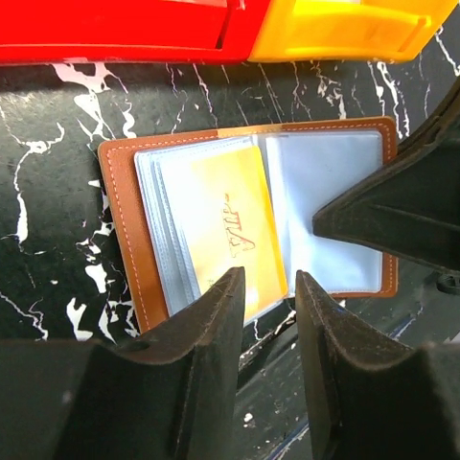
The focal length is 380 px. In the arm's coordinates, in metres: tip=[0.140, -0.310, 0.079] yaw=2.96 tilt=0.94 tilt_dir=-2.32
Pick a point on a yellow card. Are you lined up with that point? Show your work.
Yellow card: pixel (228, 222)
Going straight down, the gripper lands at: (212, 259)
Error right in the picture ~ 0.010 m
Error up in the picture ~ 0.018 m
Picture right, in the arm's axes = (cos(yaw), sin(yaw)) = (cos(2.96), sin(2.96)) = (-0.984, 0.181)
Picture up, in the arm's axes = (-sin(yaw), cos(yaw)) = (-0.181, -0.984)
Move = error right * picture right + error up * picture up = 0.010 * (-0.984, 0.181) + 0.018 * (-0.181, -0.984) = (-0.013, -0.016) m
Goal = tip + move = (0.140, -0.310) + (-0.013, -0.016) = (0.127, -0.326) m
Distance to move = sqrt((-0.013)**2 + (-0.016)**2) = 0.021 m
Lined up (within 0.02 m)? 0.021 >= 0.02, so no
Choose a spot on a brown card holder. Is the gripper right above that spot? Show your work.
Brown card holder: pixel (115, 153)
Going straight down, the gripper lands at: (212, 259)
Error right in the picture ~ -0.044 m
Error up in the picture ~ 0.050 m
Picture right, in the arm's axes = (cos(yaw), sin(yaw)) = (cos(2.96), sin(2.96)) = (-0.984, 0.181)
Picture up, in the arm's axes = (-sin(yaw), cos(yaw)) = (-0.181, -0.984)
Move = error right * picture right + error up * picture up = -0.044 * (-0.984, 0.181) + 0.050 * (-0.181, -0.984) = (0.034, -0.057) m
Goal = tip + move = (0.140, -0.310) + (0.034, -0.057) = (0.174, -0.367) m
Distance to move = sqrt(0.034**2 + (-0.057)**2) = 0.066 m
Lined up (within 0.02 m)? 0.066 >= 0.02, so no
